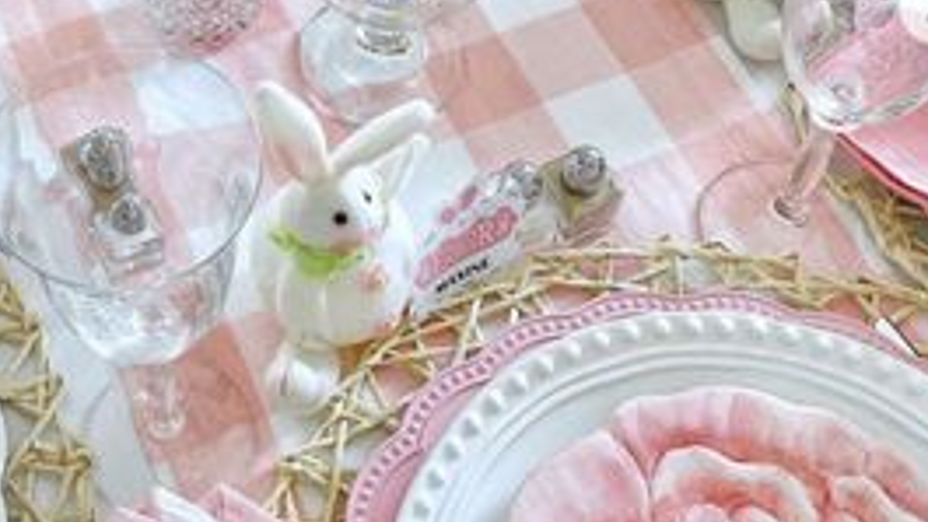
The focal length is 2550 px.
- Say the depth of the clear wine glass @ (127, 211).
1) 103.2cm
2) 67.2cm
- 1
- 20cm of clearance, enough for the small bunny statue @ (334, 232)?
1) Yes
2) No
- 1
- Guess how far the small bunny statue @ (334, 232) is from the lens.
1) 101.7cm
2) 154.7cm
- 1
